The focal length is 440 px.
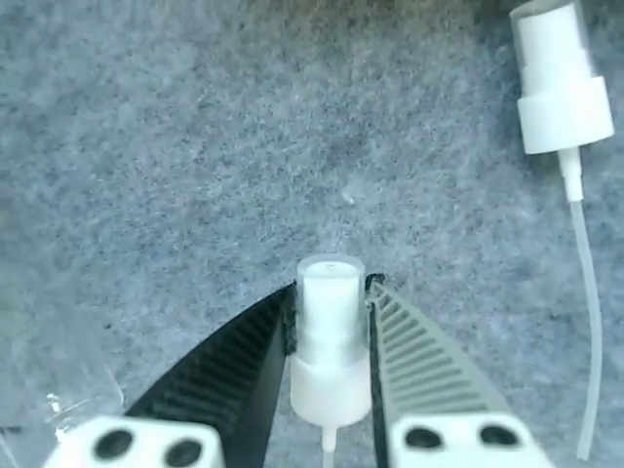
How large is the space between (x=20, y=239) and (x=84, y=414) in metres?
0.072

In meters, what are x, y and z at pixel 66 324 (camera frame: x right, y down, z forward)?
(-0.092, 0.034, 0.165)

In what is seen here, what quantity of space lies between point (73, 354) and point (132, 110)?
94 millimetres

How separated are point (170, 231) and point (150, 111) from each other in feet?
0.133

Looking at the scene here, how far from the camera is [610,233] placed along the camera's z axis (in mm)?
143

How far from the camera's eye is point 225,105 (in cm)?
14.4

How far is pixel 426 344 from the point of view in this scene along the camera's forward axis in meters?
0.103

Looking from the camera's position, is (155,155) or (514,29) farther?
(155,155)

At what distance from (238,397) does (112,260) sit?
0.092m

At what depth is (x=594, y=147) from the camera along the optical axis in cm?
13.8

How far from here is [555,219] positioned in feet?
0.470

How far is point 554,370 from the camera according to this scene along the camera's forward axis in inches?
6.09

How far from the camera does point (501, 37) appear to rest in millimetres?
133

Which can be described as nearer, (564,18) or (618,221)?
(564,18)

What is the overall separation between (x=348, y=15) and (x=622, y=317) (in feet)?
0.440

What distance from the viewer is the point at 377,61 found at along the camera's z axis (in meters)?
0.137

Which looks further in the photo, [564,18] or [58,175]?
[58,175]

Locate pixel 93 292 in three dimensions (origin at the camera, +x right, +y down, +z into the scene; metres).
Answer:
(-0.080, 0.021, 0.161)

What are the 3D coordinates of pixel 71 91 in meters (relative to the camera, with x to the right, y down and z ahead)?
(-0.080, -0.047, 0.146)

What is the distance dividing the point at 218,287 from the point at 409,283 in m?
0.067

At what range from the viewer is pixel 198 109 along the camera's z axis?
145 millimetres
